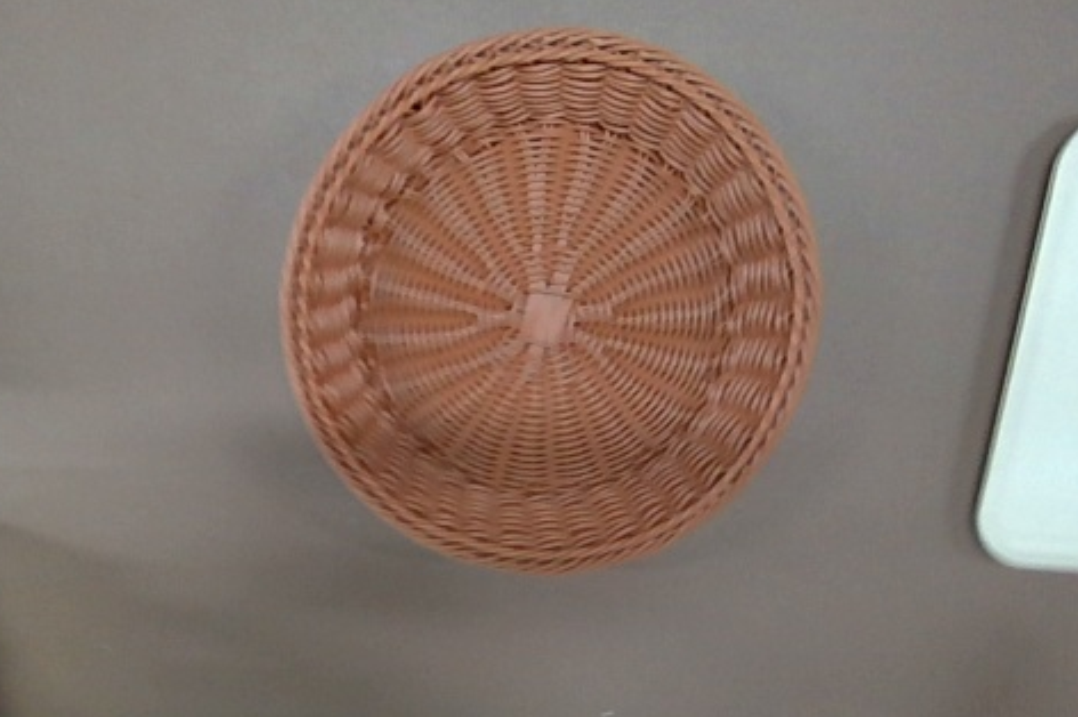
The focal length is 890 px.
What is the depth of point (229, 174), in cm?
53.1
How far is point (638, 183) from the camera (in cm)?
50.4
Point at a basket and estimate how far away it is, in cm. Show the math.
Location: (556, 293)
Opposite edges: (551, 30), (551, 572)
Size in the image = 572 - 30 = 542 px
Actual size ≈ 29.3 cm
Depth = focal length × actual size / size in the image = 890 × 29.3 / 542 = 48.1 cm
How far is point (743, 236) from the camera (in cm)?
49.0
